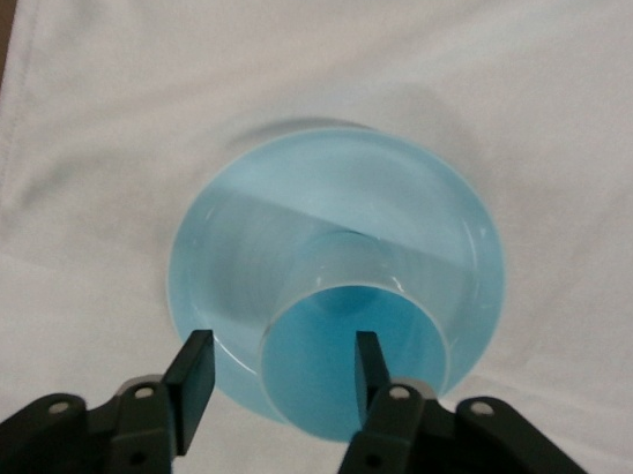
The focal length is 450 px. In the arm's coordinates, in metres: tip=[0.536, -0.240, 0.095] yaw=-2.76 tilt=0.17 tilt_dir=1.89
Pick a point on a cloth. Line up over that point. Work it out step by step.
Cloth: pixel (508, 46)
Going straight down, the gripper lands at: (292, 284)
Gap right in the image ≈ 0.111 m
Gap up in the image ≈ 0.118 m
Image right, in the arm's axes = (cos(yaw), sin(yaw)) = (cos(-2.76), sin(-2.76)) = (-0.928, -0.372)
Image up, in the arm's axes = (-sin(yaw), cos(yaw)) = (0.372, -0.928)
Move = gap right · image right + gap up · image up = 0.111 · (-0.928, -0.372) + 0.118 · (0.372, -0.928) = (-0.059, -0.151) m
Goal = tip + move = (0.536, -0.240) + (-0.059, -0.151) = (0.477, -0.391) m
Distance to move = √((-0.059)² + (-0.151)²) = 0.162 m
Lined up already (within 0.02 m)? 0.162 ≥ 0.02, so no
